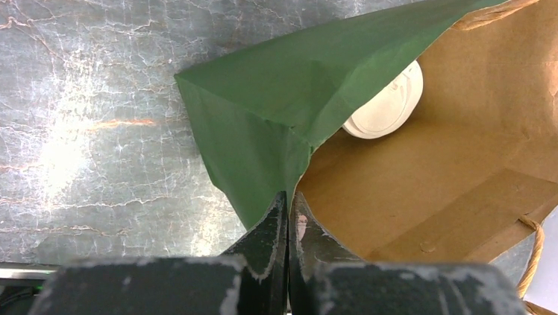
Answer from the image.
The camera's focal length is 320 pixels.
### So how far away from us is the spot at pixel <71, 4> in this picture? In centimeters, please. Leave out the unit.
28.7

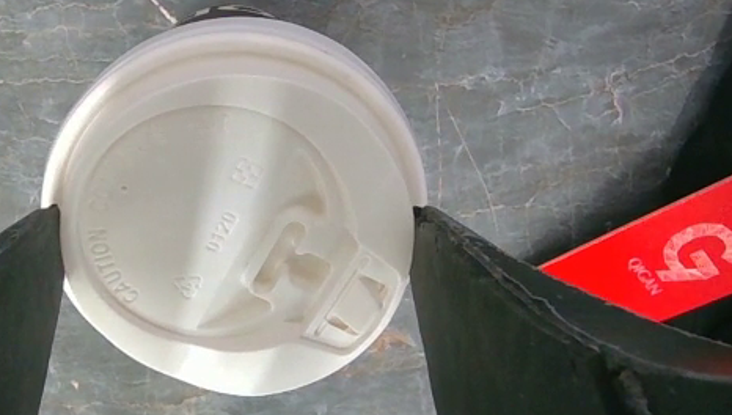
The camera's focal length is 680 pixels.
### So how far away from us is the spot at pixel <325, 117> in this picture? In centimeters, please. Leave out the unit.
13.9

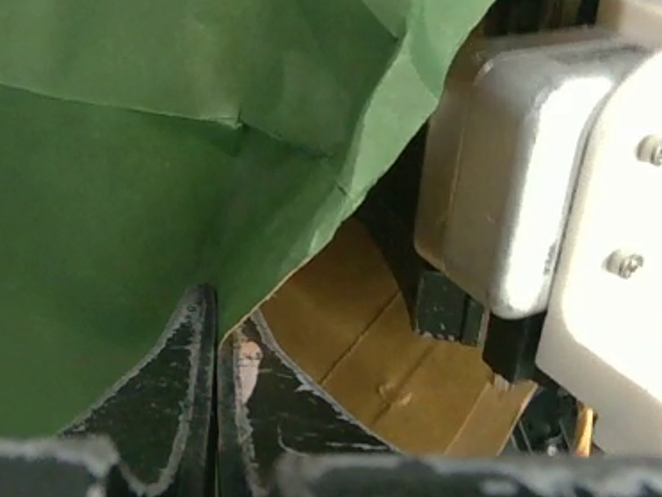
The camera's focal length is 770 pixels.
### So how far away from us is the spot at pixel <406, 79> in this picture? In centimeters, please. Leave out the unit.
11.4

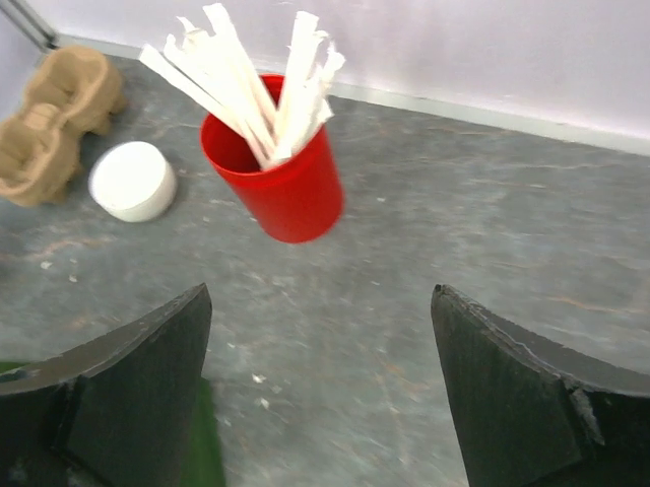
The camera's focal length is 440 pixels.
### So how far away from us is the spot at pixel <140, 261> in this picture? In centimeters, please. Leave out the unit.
52.1

